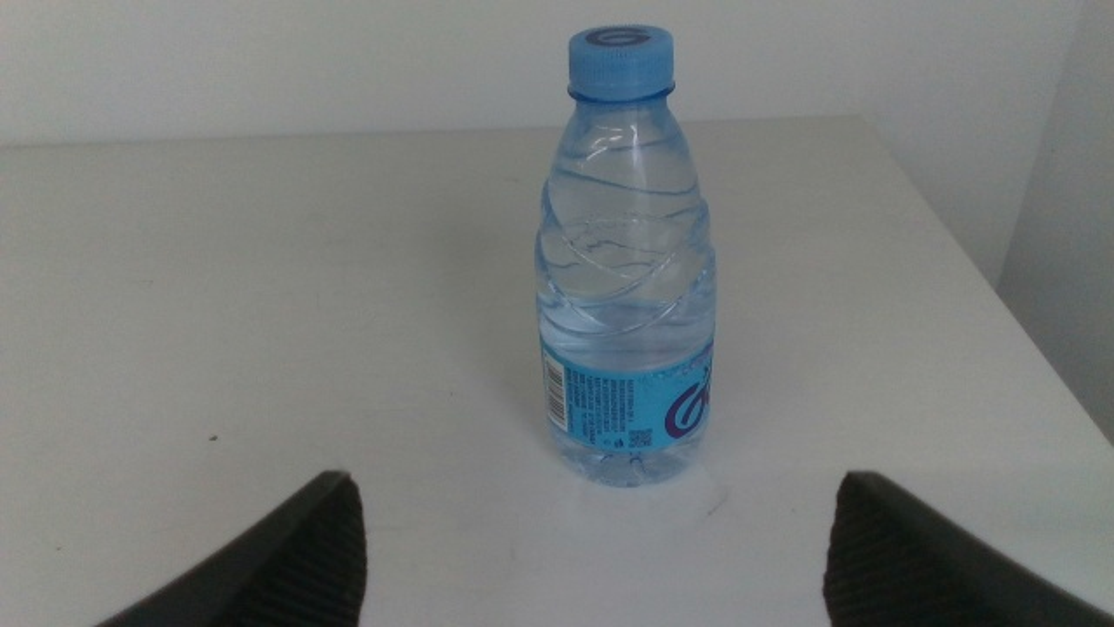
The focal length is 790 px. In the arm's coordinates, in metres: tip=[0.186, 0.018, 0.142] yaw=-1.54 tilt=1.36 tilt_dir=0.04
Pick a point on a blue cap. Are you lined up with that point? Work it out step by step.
Blue cap: pixel (620, 54)
Going straight down, the gripper lands: below the picture
Gap right in the picture ≈ 0.011 m
Gap up in the picture ≈ 0.143 m
Picture right, in the arm's axes = (cos(yaw), sin(yaw)) = (cos(-1.54), sin(-1.54)) = (0.031, -1.000)
Picture up, in the arm's axes = (-sin(yaw), cos(yaw)) = (1.000, 0.031)
Move = gap right × picture right + gap up × picture up = 0.011 × (0.031, -1.000) + 0.143 × (1.000, 0.031) = (0.143, -0.007) m
New position = tip + move = (0.186, 0.018) + (0.143, -0.007) = (0.329, 0.011) m
Distance to move = √(0.143² + (-0.007)²) = 0.143 m
Lined up (within 0.02 m)? 0.143 ≥ 0.02, so no
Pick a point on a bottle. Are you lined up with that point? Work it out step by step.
Bottle: pixel (624, 255)
Going straight down, the gripper lands: below the picture
Gap right in the picture ≈ 0.011 m
Gap up in the picture ≈ 0.138 m
Picture right, in the arm's axes = (cos(yaw), sin(yaw)) = (cos(-1.54), sin(-1.54)) = (0.031, -1.000)
Picture up, in the arm's axes = (-sin(yaw), cos(yaw)) = (1.000, 0.031)
Move = gap right × picture right + gap up × picture up = 0.011 × (0.031, -1.000) + 0.138 × (1.000, 0.031) = (0.138, -0.007) m
New position = tip + move = (0.186, 0.018) + (0.138, -0.007) = (0.324, 0.011) m
Distance to move = √(0.138² + (-0.007)²) = 0.138 m
Lined up (within 0.02 m)? 0.138 ≥ 0.02, so no
